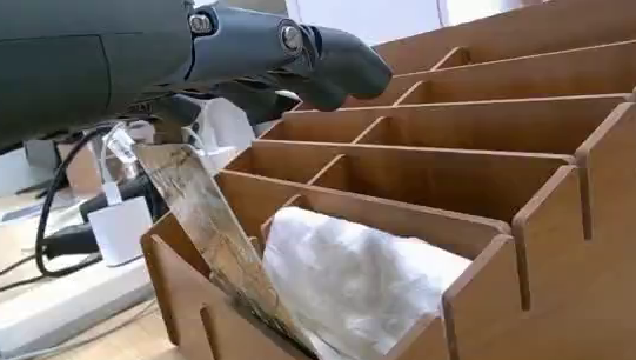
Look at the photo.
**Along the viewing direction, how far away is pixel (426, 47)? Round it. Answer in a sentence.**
Pixel (426, 47) sits about 25 cm away.

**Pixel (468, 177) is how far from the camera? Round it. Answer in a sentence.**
I'd say 16 cm.

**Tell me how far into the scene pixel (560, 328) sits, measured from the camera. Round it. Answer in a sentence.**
It's 13 cm away.

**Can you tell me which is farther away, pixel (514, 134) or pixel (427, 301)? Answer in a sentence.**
Pixel (514, 134) lies farther out.

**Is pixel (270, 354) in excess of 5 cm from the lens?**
yes

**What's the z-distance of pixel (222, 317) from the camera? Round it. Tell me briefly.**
Roughly 17 cm.

